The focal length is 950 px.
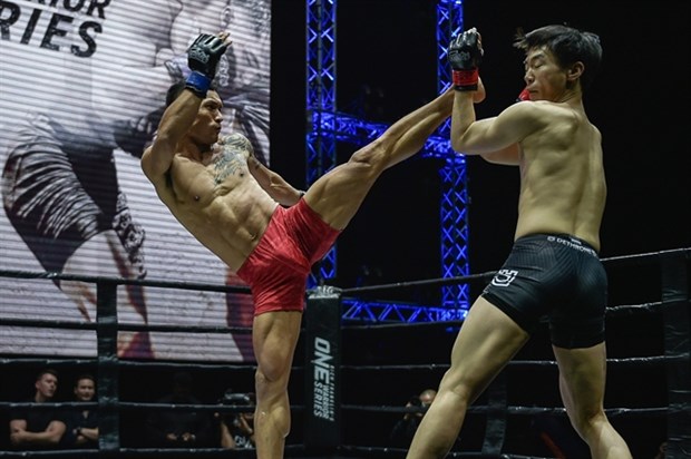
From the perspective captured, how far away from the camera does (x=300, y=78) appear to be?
843cm

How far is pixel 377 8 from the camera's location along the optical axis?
8984 mm

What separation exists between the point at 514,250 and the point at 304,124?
19.6 ft

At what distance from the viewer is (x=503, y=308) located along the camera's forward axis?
246 cm

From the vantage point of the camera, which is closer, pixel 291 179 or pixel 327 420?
pixel 327 420

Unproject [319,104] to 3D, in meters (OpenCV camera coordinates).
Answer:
(-0.20, -0.97, 7.32)

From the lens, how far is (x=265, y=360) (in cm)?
330

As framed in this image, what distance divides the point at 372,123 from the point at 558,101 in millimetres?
5272

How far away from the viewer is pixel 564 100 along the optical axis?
268 centimetres

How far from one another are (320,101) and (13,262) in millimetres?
2690

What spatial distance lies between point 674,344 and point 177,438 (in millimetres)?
3037

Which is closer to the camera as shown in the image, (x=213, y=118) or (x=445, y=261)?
(x=213, y=118)

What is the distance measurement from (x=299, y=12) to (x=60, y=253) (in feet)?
11.6

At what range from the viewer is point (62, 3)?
6.11 m

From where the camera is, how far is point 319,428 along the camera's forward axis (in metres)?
4.88

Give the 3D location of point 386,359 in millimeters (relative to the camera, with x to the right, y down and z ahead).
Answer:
(376, 1199, 8773)

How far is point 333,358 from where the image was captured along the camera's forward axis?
4.91m

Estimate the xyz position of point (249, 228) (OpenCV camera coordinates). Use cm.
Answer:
(-35, 0, 347)

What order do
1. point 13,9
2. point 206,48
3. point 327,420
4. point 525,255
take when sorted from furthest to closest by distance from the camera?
point 13,9 → point 327,420 → point 206,48 → point 525,255

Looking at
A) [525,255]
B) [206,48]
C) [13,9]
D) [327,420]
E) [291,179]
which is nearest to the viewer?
[525,255]

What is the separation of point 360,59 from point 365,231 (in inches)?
63.0

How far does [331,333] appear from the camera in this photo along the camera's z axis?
4.93 meters

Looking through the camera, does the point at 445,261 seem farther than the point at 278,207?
Yes
